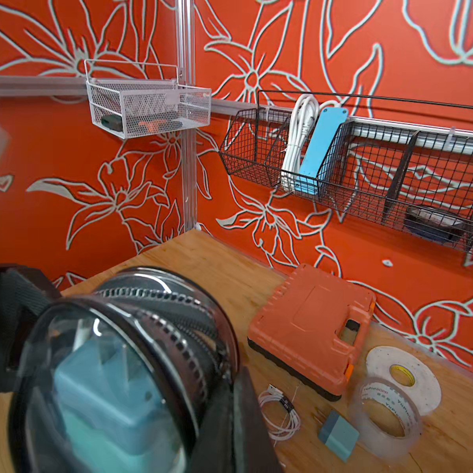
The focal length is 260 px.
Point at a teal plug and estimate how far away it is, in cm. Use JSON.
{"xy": [337, 434], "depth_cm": 38.8}
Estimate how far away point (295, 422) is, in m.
0.423
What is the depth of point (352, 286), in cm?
63.0
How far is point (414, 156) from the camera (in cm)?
48.5
